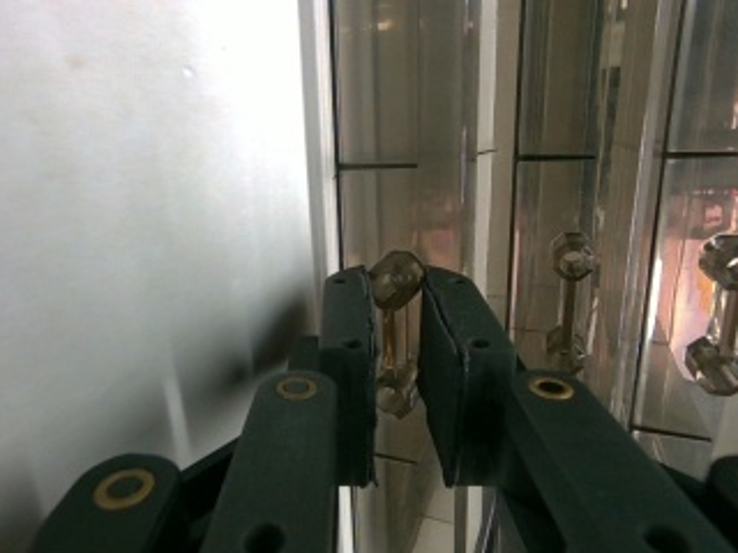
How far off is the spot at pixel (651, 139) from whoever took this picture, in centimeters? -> Roughly 11.5 cm
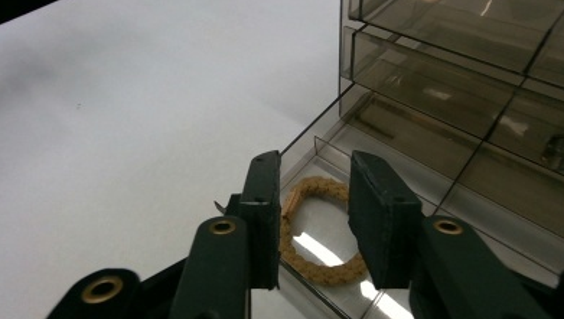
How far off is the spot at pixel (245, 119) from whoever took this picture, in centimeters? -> Roughly 22.0 cm
